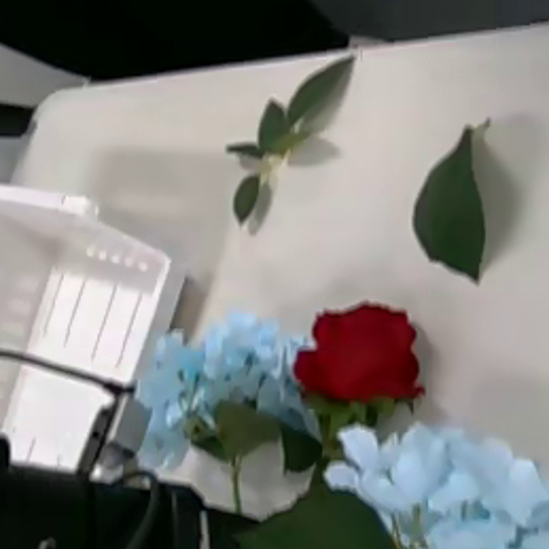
<question>A horizontal line sweeps up the photo from the bottom edge. Which of the hydrangea seen at (x=454, y=518) or the red flower seen at (x=367, y=352) does it touch first?</question>
<answer>the hydrangea</answer>
<question>If a flashlight at the hydrangea seen at (x=454, y=518) were aimed straight at the red flower seen at (x=367, y=352), which way across the photo would its beam point, right or left?</question>
<answer>left</answer>
<question>Which has less clearance from the photo's bottom edge, the red flower seen at (x=367, y=352) or the hydrangea seen at (x=454, y=518)?</question>
<answer>the hydrangea</answer>
<question>Which way, left or right in the image, would the red flower seen at (x=367, y=352) be shoved if the hydrangea seen at (x=454, y=518) were pushed straight into it?</question>
<answer>left</answer>
